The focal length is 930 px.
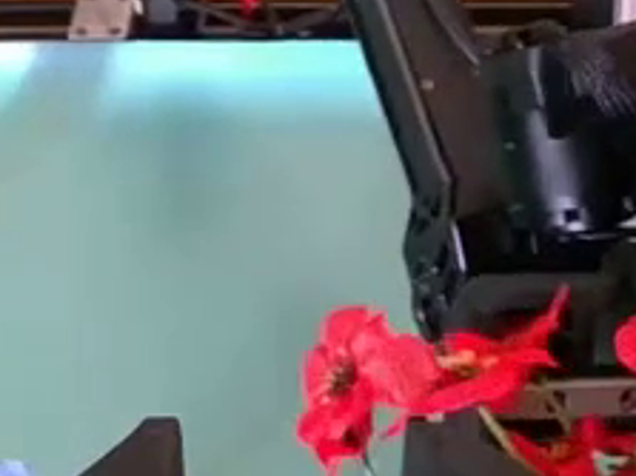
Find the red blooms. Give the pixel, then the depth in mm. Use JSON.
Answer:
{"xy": [491, 357], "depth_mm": 233}

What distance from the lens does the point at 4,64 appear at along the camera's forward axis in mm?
764

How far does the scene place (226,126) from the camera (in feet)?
2.431

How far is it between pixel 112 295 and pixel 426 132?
11.72 inches

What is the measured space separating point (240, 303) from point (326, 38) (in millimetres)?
275

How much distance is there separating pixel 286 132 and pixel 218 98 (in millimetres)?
69

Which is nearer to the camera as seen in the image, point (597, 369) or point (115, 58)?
point (597, 369)

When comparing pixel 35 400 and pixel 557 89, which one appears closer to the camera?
pixel 557 89

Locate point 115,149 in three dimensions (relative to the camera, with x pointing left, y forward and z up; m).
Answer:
(0.160, 0.717, 0.069)

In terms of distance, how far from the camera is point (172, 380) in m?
0.570

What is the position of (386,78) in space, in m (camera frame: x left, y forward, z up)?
(-0.028, 0.416, 0.069)

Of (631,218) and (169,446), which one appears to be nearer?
(169,446)

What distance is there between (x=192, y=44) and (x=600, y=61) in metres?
0.524

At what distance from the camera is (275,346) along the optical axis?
1.952ft

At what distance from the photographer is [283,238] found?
2.167 ft

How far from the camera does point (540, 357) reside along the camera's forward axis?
23.5 centimetres

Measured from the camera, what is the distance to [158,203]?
2.222 ft

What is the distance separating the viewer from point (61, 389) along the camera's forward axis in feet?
1.843
